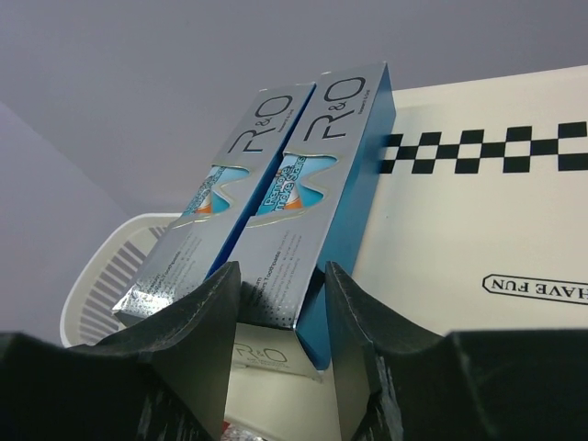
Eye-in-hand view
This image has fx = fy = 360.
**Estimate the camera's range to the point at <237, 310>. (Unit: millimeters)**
~137 millimeters

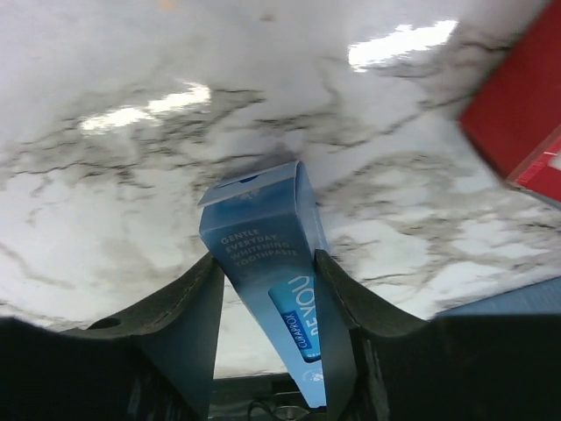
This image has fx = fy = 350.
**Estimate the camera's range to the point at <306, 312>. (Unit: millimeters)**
~149 millimeters

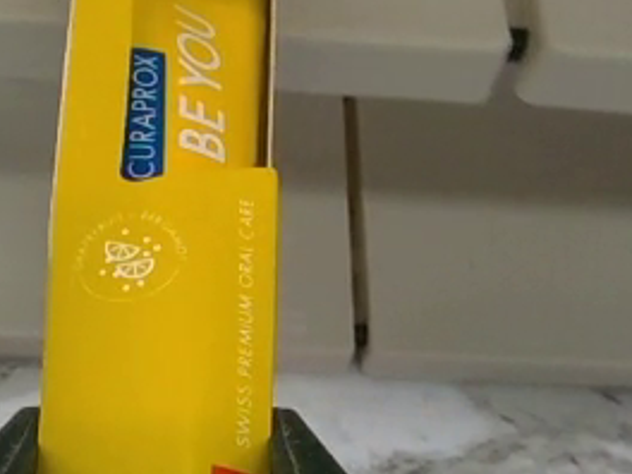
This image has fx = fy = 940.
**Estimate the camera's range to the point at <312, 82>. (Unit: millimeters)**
~259 millimeters

